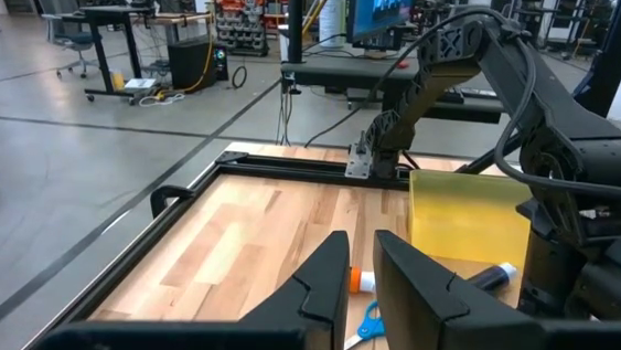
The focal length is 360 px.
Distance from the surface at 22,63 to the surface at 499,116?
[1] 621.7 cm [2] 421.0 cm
[1] 621.7 cm
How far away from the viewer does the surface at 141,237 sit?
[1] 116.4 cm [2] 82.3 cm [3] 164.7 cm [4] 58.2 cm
[4] 58.2 cm
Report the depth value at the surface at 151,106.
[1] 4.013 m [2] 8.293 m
[1] 4.013 m
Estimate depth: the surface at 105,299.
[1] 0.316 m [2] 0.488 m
[2] 0.488 m
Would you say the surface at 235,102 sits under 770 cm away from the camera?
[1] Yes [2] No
[1] Yes
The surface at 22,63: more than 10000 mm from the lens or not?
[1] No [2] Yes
[1] No
